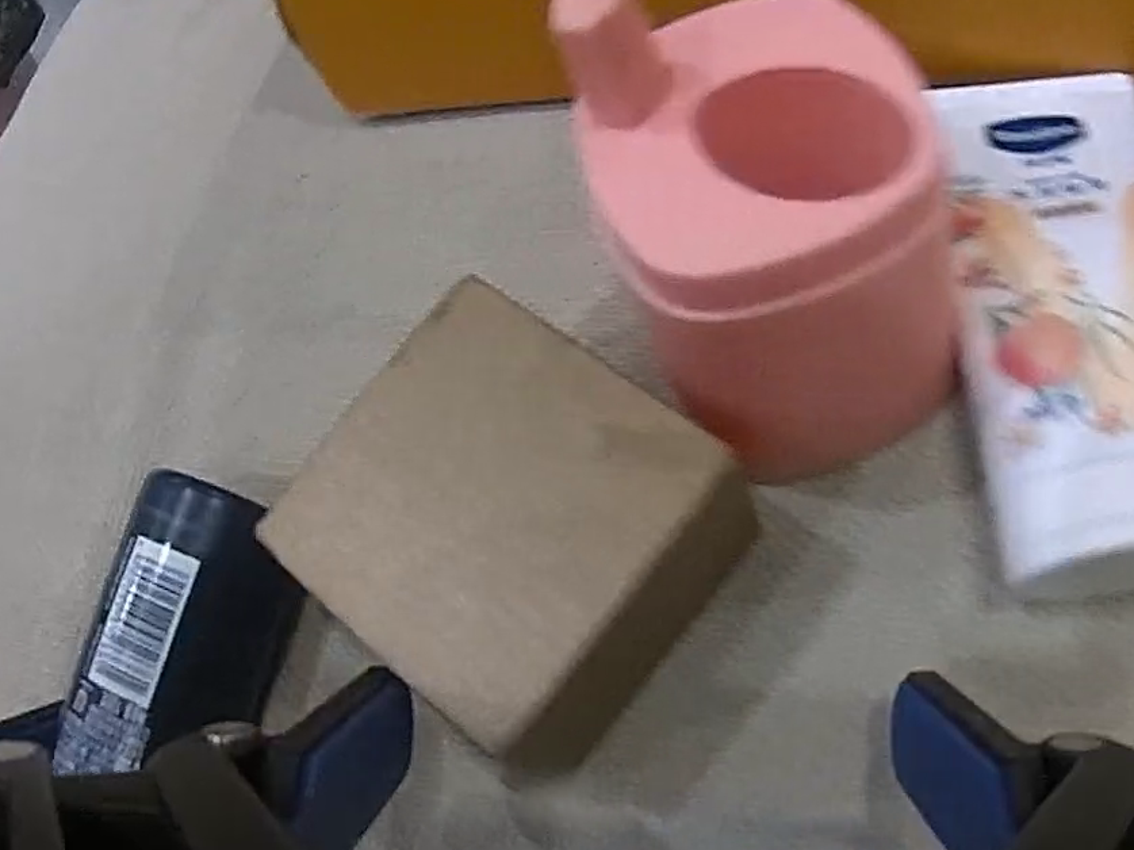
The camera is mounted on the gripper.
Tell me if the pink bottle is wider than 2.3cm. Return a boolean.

true

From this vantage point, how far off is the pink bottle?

14.5cm

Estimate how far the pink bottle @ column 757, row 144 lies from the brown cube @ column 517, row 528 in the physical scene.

6.6cm

